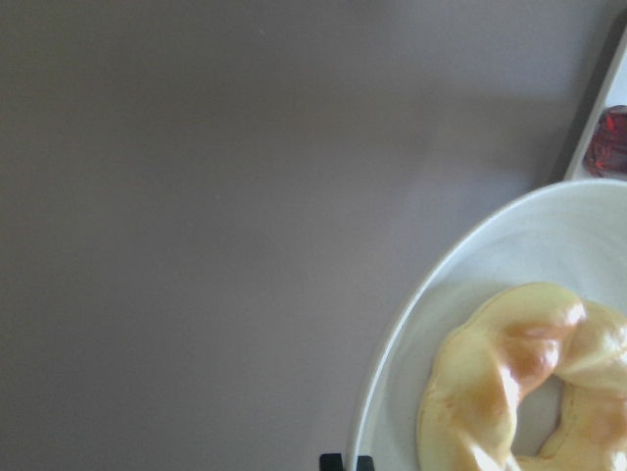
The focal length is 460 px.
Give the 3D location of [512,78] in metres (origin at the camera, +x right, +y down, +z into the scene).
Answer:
(0.147, -0.119, 0.337)

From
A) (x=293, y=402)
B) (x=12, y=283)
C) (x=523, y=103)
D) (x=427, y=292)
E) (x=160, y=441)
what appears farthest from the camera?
(x=523, y=103)

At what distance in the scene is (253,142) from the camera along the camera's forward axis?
272mm

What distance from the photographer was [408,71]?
0.994ft

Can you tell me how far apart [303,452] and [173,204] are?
196 millimetres

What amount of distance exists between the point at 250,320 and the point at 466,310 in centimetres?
15.9

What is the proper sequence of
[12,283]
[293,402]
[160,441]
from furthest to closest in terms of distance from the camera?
[293,402] > [160,441] > [12,283]

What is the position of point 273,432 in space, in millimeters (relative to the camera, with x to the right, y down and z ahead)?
(-27, 132, 311)

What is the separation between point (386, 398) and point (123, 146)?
0.186 metres

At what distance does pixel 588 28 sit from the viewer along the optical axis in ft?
1.172

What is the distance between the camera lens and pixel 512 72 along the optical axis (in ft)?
1.103

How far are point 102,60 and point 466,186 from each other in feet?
0.823

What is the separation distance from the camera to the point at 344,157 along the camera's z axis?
0.296 m

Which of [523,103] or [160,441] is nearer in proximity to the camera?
[160,441]

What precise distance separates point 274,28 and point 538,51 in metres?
0.207

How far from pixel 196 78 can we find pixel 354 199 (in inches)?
4.82

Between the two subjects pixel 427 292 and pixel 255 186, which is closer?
pixel 427 292

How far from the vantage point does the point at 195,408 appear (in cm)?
28.7

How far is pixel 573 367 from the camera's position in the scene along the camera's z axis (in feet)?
0.568

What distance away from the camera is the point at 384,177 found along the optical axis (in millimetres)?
310

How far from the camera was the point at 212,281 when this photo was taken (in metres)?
0.277

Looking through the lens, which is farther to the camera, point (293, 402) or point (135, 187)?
point (293, 402)

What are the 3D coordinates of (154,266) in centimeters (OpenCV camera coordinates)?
(-9.2, 1.6, 26.2)
